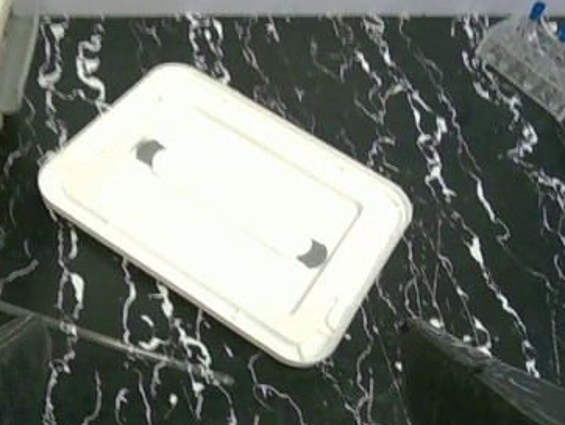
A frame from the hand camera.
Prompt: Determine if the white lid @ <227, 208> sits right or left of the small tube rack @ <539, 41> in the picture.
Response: left

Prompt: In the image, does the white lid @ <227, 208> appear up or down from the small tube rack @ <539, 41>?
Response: down

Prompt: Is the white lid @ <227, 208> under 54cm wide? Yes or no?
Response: yes

